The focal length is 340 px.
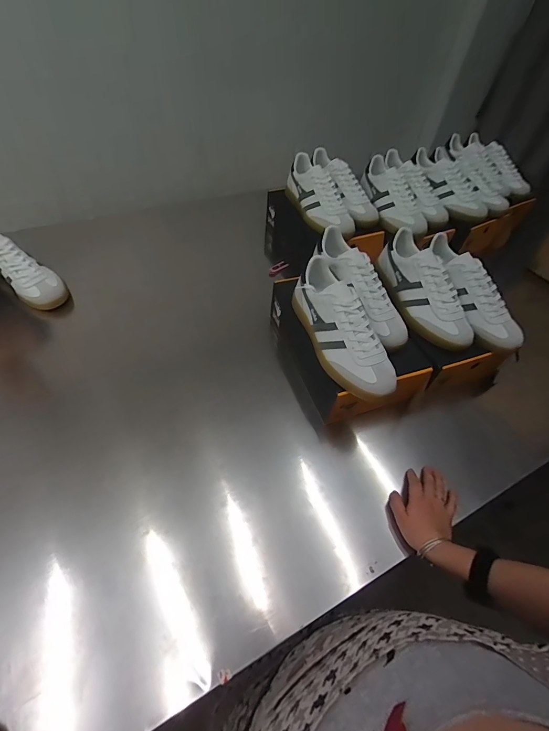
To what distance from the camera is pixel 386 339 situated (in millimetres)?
629

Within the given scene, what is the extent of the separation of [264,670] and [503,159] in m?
1.544

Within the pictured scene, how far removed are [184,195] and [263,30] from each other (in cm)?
58.0

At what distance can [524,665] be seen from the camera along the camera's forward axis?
211 mm

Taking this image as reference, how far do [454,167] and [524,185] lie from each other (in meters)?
0.389

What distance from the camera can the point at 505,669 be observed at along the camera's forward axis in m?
0.211

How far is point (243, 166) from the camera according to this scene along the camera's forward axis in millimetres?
1258

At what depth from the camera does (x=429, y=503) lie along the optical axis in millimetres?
559

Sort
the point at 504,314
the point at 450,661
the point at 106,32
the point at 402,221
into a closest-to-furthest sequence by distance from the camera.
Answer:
the point at 450,661 → the point at 504,314 → the point at 402,221 → the point at 106,32

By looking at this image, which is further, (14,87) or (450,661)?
(14,87)

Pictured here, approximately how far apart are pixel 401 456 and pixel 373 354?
1.328 metres

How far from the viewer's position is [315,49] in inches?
36.69

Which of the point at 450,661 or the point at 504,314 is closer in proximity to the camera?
the point at 450,661

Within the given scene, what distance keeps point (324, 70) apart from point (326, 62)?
19mm

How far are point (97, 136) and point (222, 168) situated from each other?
0.491 meters

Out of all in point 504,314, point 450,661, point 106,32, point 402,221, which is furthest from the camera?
point 106,32

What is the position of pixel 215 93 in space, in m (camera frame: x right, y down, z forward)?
(-0.205, -0.953, 1.183)

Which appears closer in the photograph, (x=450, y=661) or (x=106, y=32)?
(x=450, y=661)

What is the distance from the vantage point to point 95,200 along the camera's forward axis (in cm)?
136.2

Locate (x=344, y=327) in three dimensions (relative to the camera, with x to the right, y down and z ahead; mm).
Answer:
(118, -64, 568)

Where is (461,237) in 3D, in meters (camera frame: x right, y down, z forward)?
(0.539, -0.369, 0.977)

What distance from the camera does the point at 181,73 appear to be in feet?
3.823

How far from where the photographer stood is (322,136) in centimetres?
102.2
